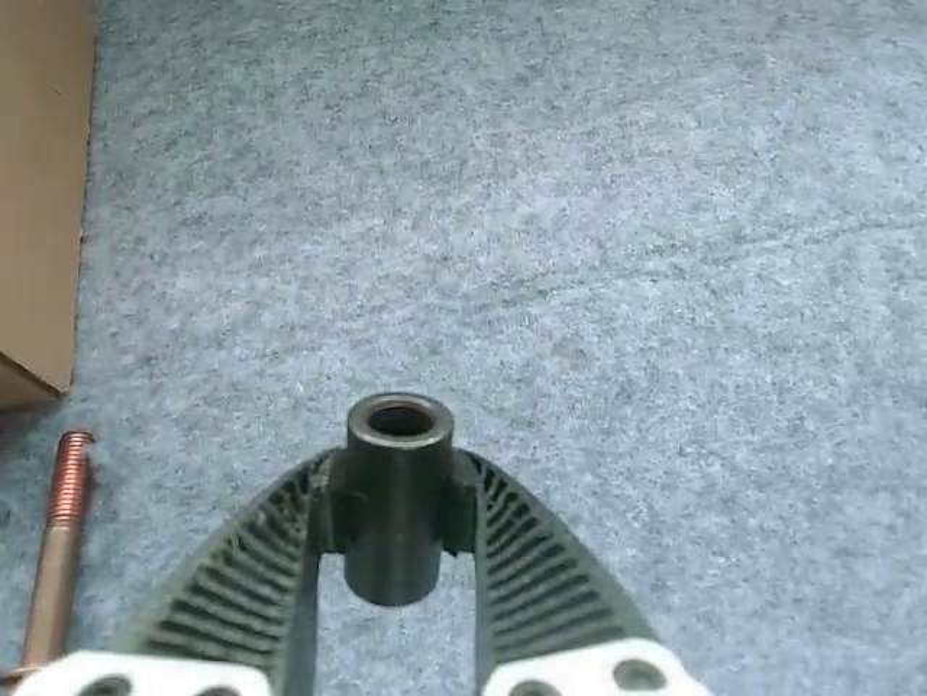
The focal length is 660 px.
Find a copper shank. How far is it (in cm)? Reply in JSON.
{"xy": [58, 558], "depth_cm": 17.9}
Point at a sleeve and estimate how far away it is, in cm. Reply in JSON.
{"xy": [396, 548], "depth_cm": 11.3}
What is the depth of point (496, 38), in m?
0.276
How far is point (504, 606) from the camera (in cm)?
8.7
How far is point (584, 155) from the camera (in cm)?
24.4
